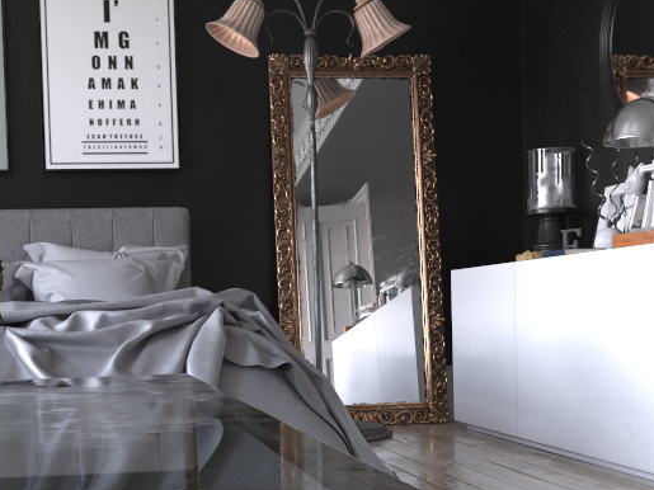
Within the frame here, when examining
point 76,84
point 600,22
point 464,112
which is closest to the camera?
point 600,22

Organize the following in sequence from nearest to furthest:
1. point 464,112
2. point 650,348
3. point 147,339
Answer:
1. point 147,339
2. point 650,348
3. point 464,112

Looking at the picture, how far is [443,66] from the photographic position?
699cm

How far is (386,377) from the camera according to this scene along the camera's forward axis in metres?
6.59

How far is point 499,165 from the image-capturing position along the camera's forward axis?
23.0ft

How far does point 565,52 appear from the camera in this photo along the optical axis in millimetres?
6468

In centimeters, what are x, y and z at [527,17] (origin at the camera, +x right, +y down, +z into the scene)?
(119, -135, 699)

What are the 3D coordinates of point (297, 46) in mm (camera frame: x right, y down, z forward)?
(-178, -1167, 6800)

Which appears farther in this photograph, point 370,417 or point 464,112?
point 464,112

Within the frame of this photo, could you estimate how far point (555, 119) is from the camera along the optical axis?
660cm

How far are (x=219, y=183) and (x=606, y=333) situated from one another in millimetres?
2836

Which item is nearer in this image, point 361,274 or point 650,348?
point 650,348

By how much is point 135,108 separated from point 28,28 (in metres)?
0.75

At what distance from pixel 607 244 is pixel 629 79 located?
3.14 feet

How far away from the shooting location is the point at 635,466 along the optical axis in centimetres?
428

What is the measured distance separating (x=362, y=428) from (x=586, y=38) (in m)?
2.39

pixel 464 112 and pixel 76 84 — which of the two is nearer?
pixel 76 84

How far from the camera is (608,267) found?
4503 millimetres

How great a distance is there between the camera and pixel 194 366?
3.74 metres

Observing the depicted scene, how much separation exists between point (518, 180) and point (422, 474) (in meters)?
2.93

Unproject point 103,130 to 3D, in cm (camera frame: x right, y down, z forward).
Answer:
(-128, -66, 647)

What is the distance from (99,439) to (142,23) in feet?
19.2

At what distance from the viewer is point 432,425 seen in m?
6.46
